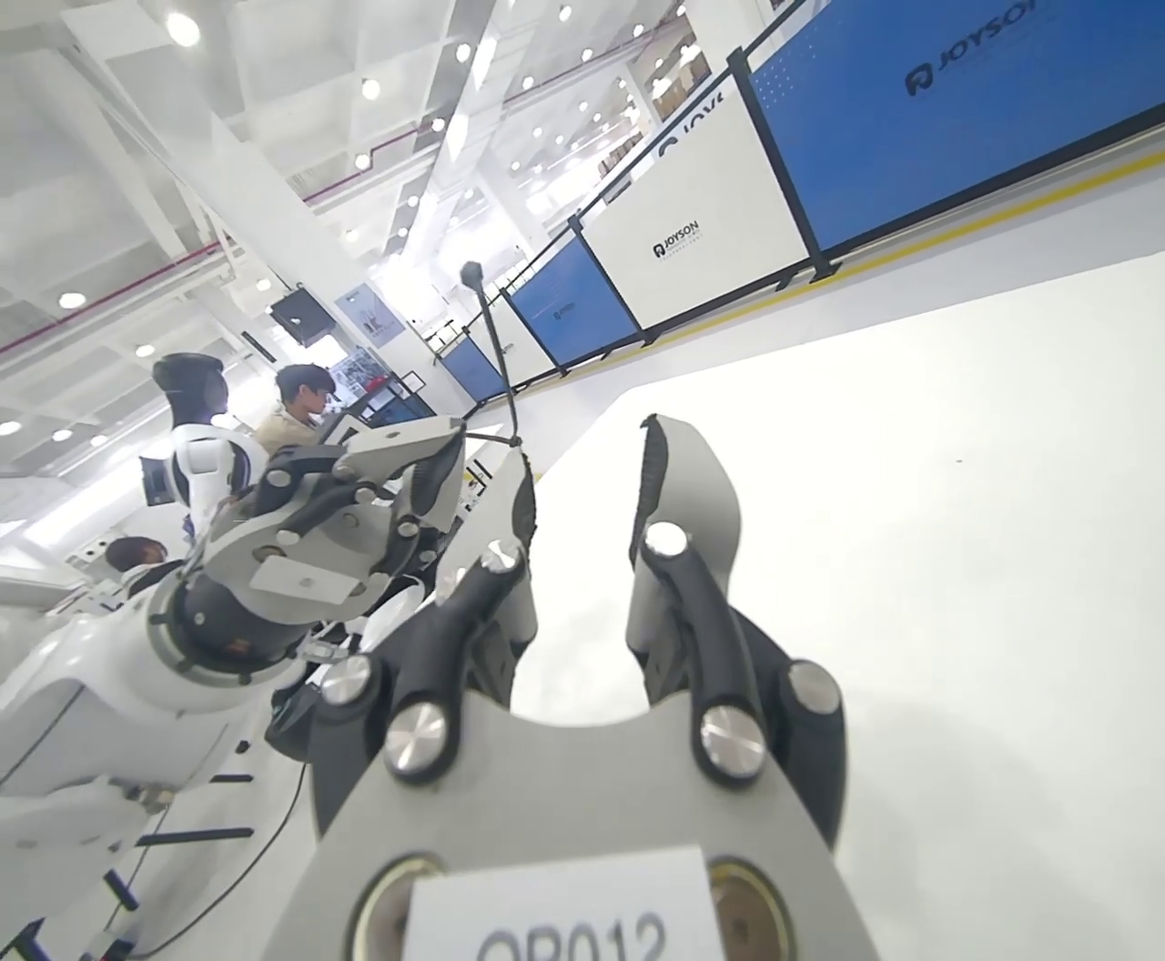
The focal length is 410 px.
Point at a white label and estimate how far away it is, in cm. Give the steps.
Position in the image: (644, 905)
Edge pixels: (410, 904), (712, 904)
Size in pixels = 712 − 410 = 302 px
Real size ≈ 3.3 cm
Distance = focal length × real size / size in pixels = 410 × 3.3 / 302 = 4.5 cm
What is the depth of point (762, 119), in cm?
184.9
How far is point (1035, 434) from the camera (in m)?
0.259
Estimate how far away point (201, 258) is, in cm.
377.9
